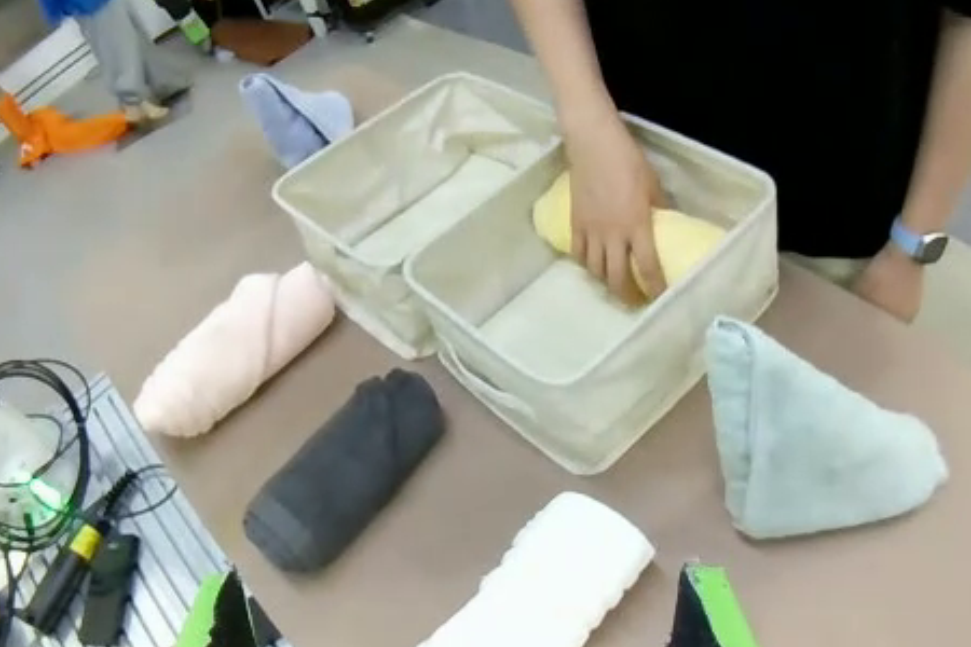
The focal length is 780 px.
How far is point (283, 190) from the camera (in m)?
0.81
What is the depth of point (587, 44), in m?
0.71
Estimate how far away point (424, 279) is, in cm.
70.9
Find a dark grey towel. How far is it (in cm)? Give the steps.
Position in the image: (357, 458)
Endpoints: (268, 555), (429, 386)
Size in the image = sqrt((429 - 268)**2 + (555 - 386)**2) = 233 px
Real size ~ 20.6 cm
Depth = focal length * real size / size in the image = 780 * 20.6 / 233 = 69.0 cm
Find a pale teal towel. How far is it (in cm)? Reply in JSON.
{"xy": [818, 458], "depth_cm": 51.4}
